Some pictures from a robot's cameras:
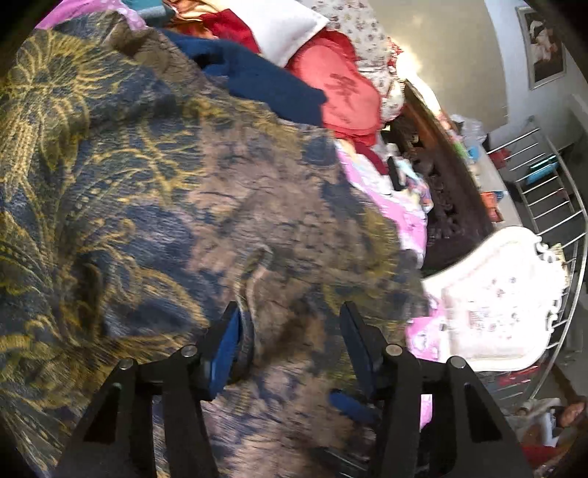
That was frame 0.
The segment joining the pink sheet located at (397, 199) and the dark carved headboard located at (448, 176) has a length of 500 millimeters.
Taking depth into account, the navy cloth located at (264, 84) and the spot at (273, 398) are 291 millimeters apart.
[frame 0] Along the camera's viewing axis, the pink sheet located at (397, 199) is 531 millimeters out.
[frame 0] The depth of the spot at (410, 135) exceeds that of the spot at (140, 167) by 835 millimeters.
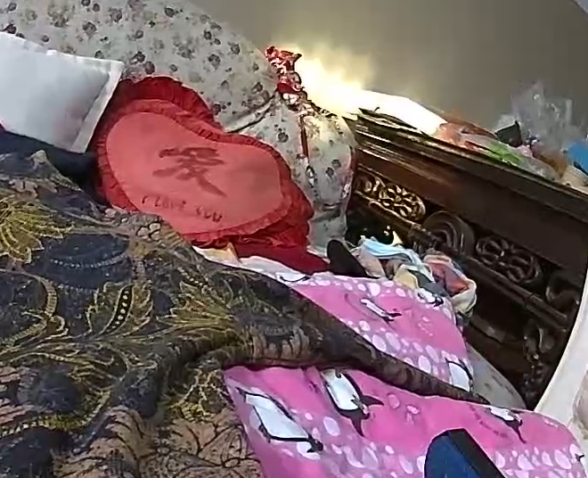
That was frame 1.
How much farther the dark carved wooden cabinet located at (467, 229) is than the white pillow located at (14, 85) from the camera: 315 millimeters.
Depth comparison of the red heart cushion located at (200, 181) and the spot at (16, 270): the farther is the red heart cushion located at (200, 181).
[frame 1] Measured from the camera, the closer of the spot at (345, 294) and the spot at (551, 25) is the spot at (345, 294).
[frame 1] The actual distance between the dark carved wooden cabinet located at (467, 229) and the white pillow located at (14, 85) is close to 903 millimeters.
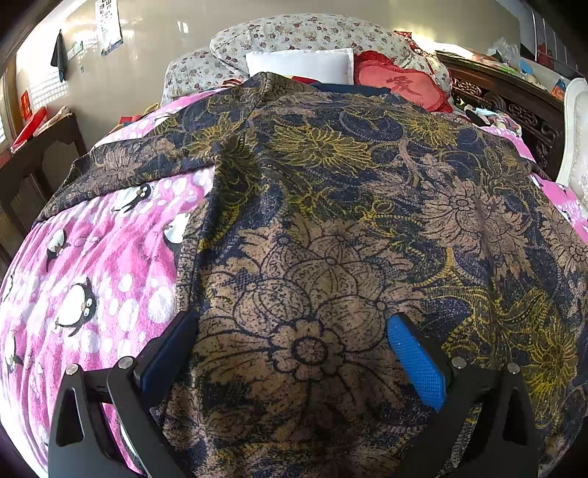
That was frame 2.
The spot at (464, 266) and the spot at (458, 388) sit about 105 millimeters from each other.
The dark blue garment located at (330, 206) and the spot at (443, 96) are 915 millimeters apart.
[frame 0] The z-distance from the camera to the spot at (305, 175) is 176 millimeters.
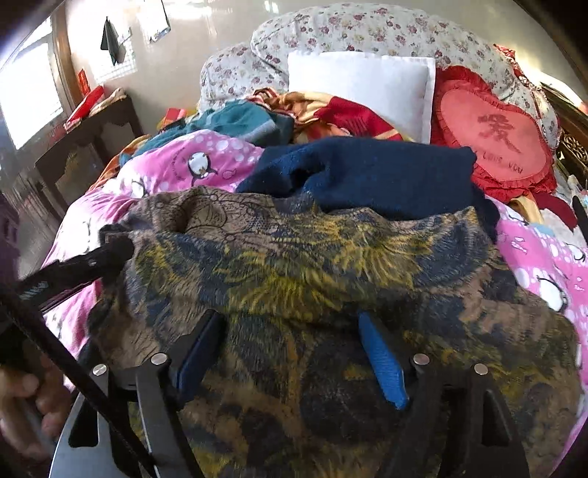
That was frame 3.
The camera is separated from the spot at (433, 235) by 131 millimeters.
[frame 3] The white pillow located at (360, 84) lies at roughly 397 millimeters from the camera.
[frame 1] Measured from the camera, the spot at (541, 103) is 1446 millimeters away.
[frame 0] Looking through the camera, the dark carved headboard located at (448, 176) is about 770 millimeters away.
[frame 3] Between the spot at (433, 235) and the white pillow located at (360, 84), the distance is 467 millimeters.
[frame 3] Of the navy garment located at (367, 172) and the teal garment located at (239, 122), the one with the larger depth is the teal garment.
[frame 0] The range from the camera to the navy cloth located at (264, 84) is 202 millimeters.
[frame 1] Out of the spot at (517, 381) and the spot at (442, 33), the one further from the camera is the spot at (442, 33).
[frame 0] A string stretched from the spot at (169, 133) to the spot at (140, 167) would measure 25 millimeters.
